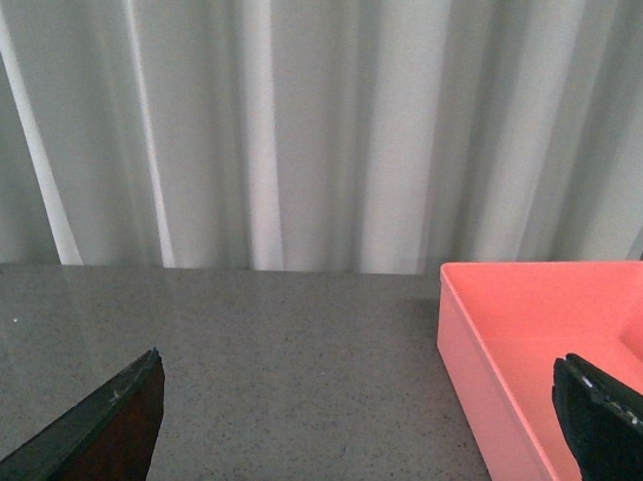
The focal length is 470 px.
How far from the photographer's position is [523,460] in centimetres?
32.4

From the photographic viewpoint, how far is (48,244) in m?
0.730

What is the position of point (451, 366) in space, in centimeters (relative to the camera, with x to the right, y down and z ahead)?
(13.8, 13.4, 49.8)

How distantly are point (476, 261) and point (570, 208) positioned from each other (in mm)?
156

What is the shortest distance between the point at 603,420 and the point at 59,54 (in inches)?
26.96

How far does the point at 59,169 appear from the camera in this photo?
0.640m

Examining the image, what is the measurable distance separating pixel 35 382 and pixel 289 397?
0.909 feet

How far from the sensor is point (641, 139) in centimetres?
60.0

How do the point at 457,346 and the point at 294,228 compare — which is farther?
the point at 294,228

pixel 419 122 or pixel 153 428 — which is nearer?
pixel 153 428

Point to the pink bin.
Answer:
(548, 361)

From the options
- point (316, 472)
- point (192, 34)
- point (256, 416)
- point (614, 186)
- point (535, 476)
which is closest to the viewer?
point (535, 476)

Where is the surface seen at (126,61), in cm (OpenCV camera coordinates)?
(-24.4, -22.4, 59.0)

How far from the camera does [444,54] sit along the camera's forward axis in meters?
0.566

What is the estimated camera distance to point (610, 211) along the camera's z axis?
0.660m

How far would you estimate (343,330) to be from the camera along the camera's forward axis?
1.922ft

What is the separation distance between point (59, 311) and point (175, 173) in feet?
0.786

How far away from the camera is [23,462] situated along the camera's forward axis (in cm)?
6.5
